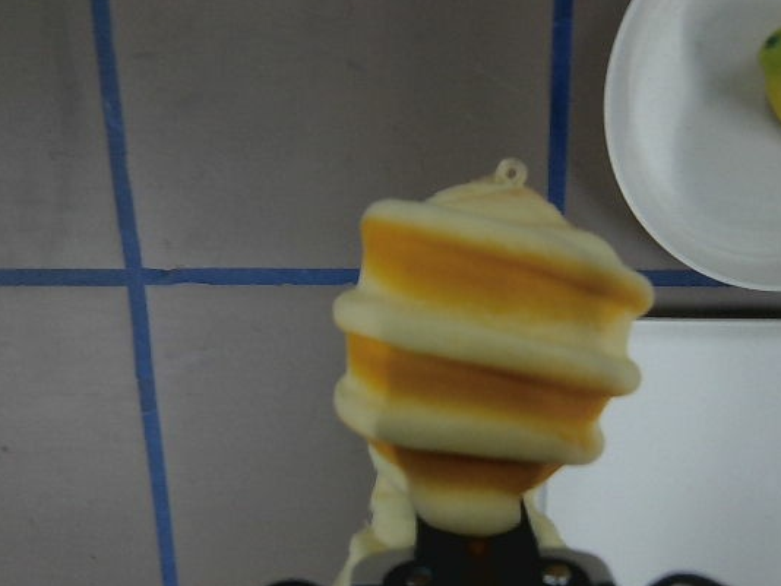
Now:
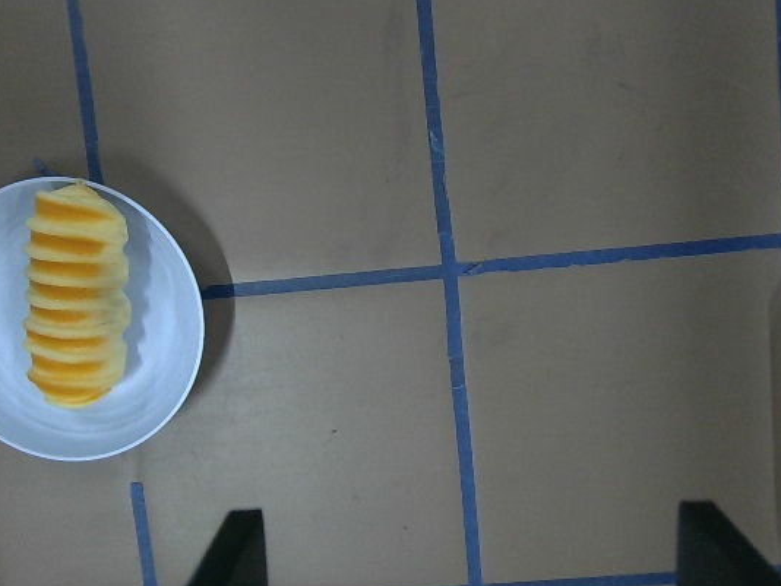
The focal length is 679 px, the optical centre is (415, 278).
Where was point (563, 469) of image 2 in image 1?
[271, 508]
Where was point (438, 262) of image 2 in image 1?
[120, 266]
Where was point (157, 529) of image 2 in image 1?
out of view
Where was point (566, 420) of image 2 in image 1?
[276, 456]
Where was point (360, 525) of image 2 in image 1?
[39, 550]
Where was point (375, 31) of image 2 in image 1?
out of view
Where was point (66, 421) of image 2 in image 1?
out of view
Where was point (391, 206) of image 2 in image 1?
[58, 191]
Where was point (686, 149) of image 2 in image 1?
[430, 155]
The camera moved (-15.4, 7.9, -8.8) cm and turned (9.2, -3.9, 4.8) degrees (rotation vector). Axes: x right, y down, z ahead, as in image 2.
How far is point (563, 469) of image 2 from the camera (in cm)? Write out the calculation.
In image 1: (271, 508)
Lens distortion: small
Corrected for the turn = (271, 508) rotated by (-9.2, 3.9, -4.8) degrees = (336, 644)
Shift in x = 336 - 563 = -227 px
Pixels from centre = 336 - 415 = -79 px
Depth = (focal length × move right - pixels from centre × move ahead) / shift = (679 × (-15.4) - (-79) × (-8.8)) / (-227) = (-10456.6 - 695.2) / (-227) = -11151.8 / (-227) = 49.1 cm
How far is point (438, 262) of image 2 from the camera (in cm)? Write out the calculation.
In image 1: (120, 266)
Lens distortion: small
Corrected for the turn = (120, 266) rotated by (-9.2, 3.9, -4.8) degrees = (175, 397)
Shift in x = 175 - 438 = -263 px
Pixels from centre = 175 - 415 = -240 px
Depth = (focal length × move right - pixels from centre × move ahead) / shift = (679 × (-15.4) - (-240) × (-8.8)) / (-263) = (-10456.6 - 2112) / (-263) = -12568.6 / (-263) = 47.8 cm
